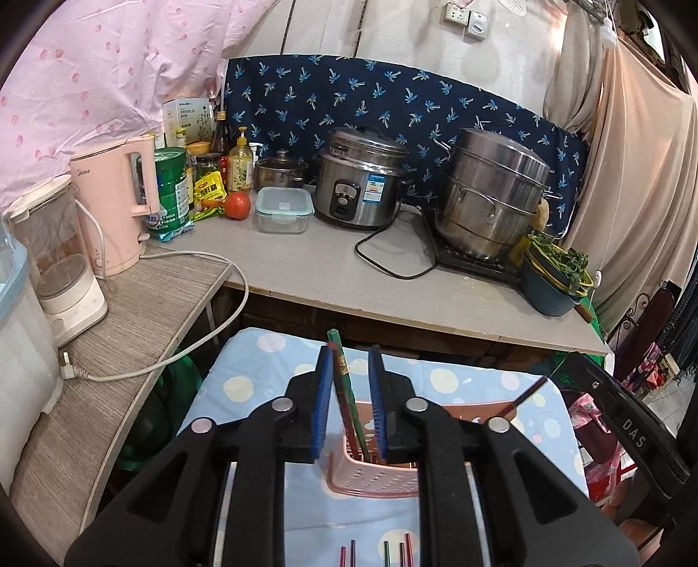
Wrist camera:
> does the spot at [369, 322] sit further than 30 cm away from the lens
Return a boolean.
True
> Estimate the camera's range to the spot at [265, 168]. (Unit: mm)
787
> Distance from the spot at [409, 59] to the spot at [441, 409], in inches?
43.4
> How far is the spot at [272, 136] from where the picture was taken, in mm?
885
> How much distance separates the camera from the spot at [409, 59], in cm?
72.2
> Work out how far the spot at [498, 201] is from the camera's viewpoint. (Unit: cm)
53.7
